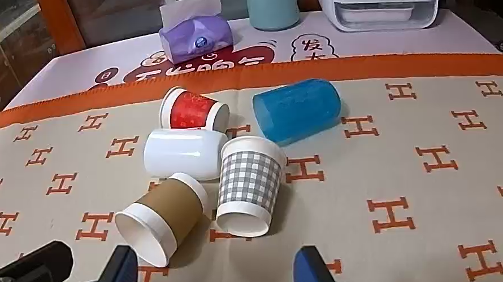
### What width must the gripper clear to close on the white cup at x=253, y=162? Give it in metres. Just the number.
0.059

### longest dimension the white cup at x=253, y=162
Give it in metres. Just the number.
0.106

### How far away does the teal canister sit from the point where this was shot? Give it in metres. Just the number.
0.676

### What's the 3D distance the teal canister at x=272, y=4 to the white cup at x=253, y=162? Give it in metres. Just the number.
0.480

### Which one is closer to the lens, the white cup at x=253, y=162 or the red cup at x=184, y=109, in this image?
white cup

